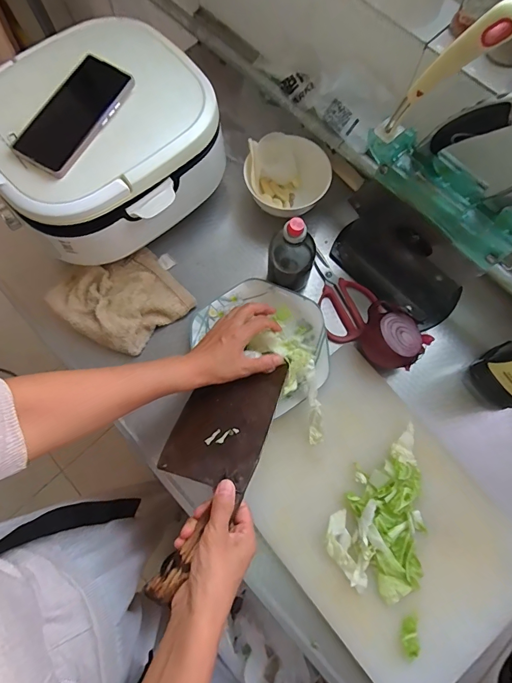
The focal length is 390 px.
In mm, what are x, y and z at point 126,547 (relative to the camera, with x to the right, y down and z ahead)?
(-194, 311, 581)

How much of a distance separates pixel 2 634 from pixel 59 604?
16.9 centimetres

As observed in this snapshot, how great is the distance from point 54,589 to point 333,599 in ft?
1.099

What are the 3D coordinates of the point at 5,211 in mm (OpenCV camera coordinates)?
(-364, -188, 560)

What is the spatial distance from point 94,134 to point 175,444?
1.314ft

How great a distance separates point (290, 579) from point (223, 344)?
32.9cm

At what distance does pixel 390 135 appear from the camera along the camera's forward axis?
44.7 centimetres

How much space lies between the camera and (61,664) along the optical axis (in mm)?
348

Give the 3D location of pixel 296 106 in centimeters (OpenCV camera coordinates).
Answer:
(6.1, -35.4, 58.0)

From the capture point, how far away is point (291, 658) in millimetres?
555

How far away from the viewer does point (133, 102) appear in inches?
19.95

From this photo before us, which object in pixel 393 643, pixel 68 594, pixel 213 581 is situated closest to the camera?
pixel 213 581

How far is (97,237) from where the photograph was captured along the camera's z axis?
1.728 ft

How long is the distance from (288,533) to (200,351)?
10.99 inches

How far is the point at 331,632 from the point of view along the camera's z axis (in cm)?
49.6

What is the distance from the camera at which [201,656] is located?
31.3cm

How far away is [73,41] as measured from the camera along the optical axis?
0.536 meters

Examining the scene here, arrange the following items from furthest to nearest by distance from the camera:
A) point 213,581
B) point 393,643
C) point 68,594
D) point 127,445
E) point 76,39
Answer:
point 127,445
point 76,39
point 393,643
point 68,594
point 213,581

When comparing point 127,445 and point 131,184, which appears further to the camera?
point 127,445

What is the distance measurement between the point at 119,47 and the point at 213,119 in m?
0.168

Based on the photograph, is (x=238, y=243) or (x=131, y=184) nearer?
(x=131, y=184)

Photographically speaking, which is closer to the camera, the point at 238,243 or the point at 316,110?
the point at 316,110

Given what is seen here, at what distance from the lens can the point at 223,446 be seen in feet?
1.493
